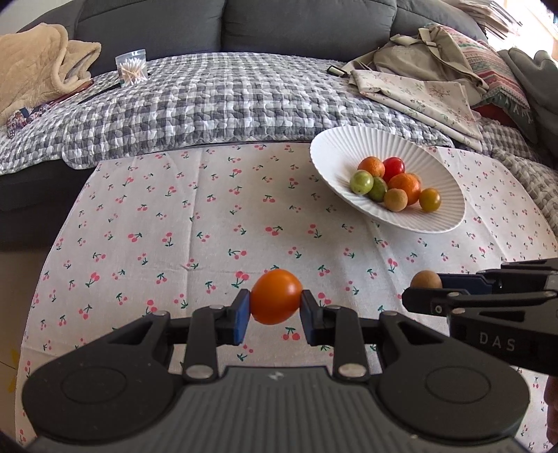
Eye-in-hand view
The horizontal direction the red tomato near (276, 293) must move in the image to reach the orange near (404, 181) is right.
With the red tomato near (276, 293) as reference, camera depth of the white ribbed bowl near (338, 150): farther.
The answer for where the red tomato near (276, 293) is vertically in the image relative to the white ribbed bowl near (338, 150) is down.
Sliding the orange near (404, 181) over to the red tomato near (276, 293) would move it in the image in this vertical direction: down.
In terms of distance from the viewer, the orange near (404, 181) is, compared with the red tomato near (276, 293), farther.
